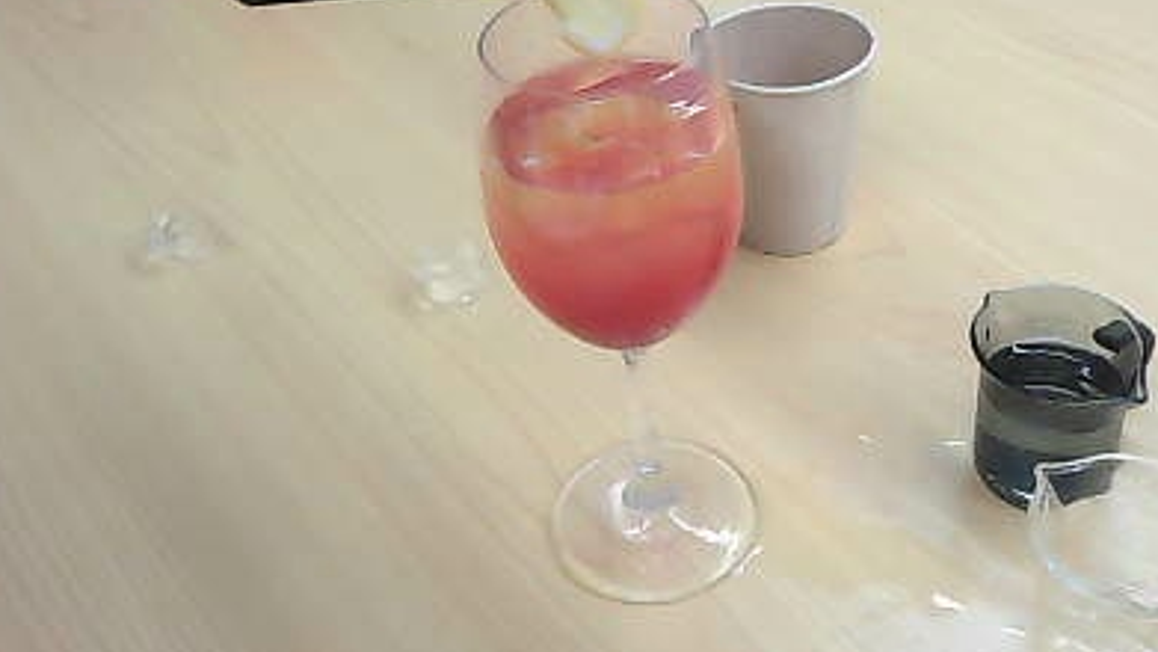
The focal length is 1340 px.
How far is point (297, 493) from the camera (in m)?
0.514
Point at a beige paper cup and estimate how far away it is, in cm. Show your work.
Position in the image: (798, 60)
Endpoints: (793, 4), (793, 253)
Size in the image = 253 - 4 = 249 px
Real size ≈ 11.1 cm
Distance from the camera = focal length · real size / size in the image = 1340 · 11.1 / 249 = 59.7 cm
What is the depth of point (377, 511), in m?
0.505
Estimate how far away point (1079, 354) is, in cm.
48.4
